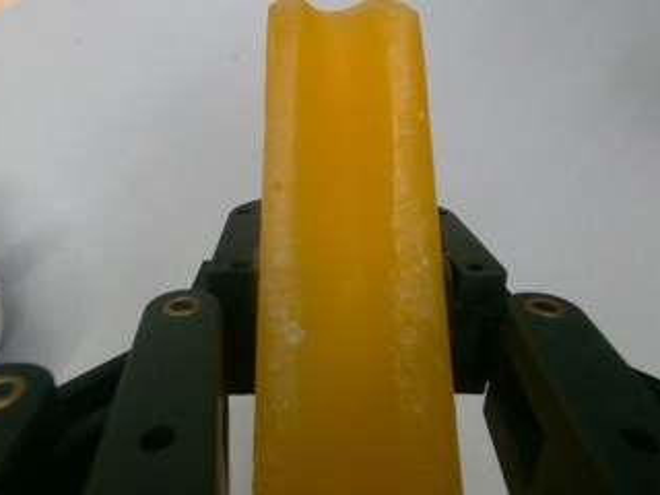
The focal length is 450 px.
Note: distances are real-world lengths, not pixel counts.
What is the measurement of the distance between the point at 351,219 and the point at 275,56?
0.038 m

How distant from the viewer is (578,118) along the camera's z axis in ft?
0.921

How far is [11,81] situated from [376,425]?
0.307 meters

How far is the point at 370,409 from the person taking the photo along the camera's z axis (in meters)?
0.071

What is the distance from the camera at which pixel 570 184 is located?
26.4 cm

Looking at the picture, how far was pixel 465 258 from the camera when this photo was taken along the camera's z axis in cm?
8.7

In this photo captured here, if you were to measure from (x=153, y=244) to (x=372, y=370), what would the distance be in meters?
0.191

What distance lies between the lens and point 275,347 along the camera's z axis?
0.074 meters

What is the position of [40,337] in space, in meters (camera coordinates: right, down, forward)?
(-0.143, 0.044, 0.213)

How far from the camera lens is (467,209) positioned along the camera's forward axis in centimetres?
25.4

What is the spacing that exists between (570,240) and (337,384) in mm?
225

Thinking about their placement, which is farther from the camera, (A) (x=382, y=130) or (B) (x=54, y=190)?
(B) (x=54, y=190)

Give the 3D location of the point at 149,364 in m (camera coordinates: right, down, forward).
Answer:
(-0.026, 0.017, 0.062)

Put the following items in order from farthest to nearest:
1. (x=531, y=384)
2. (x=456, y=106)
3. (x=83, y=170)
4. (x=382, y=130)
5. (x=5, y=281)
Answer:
(x=456, y=106)
(x=83, y=170)
(x=5, y=281)
(x=382, y=130)
(x=531, y=384)

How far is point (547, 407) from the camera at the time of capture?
0.203 ft

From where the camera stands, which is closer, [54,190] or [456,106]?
[54,190]

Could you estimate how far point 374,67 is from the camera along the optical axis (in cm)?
9.2

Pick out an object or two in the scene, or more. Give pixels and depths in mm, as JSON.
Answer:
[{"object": "block", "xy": [347, 155], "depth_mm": 85}]
